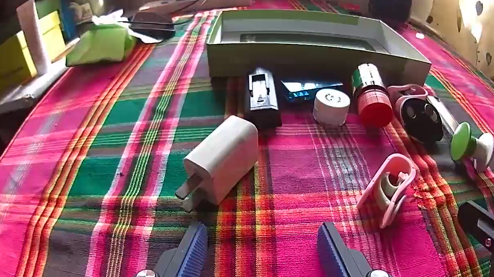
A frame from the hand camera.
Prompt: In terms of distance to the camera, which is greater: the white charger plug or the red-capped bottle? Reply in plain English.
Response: The red-capped bottle, by depth.

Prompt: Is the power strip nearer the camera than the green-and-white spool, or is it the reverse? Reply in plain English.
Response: Pretty sure it's the green-and-white spool.

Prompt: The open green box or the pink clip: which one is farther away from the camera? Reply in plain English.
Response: I'd go with the open green box.

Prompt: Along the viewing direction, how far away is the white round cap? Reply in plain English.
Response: Around 17.3 centimetres.

